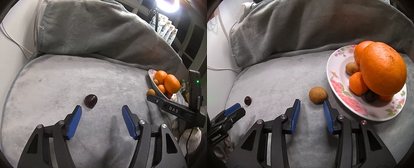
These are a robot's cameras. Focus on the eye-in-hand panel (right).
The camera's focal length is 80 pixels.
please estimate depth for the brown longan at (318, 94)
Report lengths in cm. The brown longan at (318, 94) sits about 11.9 cm away.
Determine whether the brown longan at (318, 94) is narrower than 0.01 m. No
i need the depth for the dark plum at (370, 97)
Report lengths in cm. About 9.6 cm from the camera.
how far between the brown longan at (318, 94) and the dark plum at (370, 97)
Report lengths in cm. Around 8.4 cm.
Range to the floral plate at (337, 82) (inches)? Roughly 4.8 in from the viewpoint.
